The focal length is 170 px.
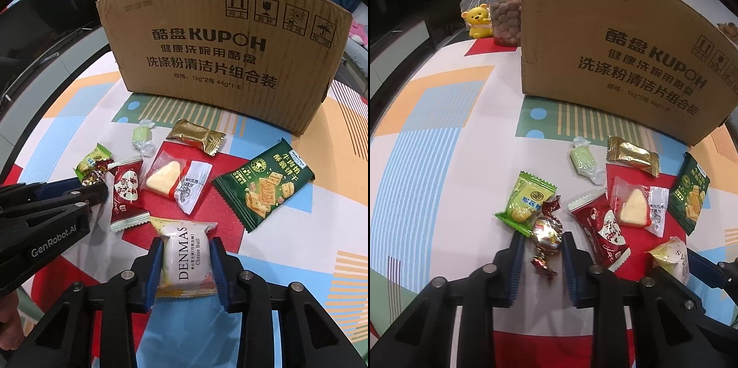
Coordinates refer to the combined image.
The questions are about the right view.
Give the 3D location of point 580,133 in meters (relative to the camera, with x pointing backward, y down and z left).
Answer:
(-0.165, -0.050, -0.026)

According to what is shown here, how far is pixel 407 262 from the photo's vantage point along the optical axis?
102 mm

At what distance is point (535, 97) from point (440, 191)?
5.49 inches

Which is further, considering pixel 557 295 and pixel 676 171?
pixel 676 171

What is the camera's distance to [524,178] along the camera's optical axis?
0.437 ft

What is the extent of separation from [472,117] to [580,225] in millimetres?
151

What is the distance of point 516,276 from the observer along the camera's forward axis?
0.083m

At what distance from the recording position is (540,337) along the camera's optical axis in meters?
0.096

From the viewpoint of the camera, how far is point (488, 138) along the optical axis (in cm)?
15.4

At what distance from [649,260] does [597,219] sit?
70 mm

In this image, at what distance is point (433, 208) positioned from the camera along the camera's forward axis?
0.124 m

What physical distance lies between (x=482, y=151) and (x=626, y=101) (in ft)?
0.488

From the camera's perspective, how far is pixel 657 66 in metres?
0.103

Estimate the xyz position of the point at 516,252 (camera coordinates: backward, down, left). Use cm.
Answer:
(-9.3, 3.9, 2.1)

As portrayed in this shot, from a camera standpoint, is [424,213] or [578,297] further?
[424,213]

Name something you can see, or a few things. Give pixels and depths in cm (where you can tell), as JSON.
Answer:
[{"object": "foil-wrapped candy", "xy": [547, 233], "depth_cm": 11.1}, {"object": "light green packet", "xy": [526, 202], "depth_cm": 12.2}, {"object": "yellow bear toy", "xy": [477, 21]}, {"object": "cardboard box", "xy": [629, 61], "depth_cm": 10.9}]

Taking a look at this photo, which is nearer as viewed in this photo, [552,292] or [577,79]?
[552,292]

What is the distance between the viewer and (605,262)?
11.0 centimetres
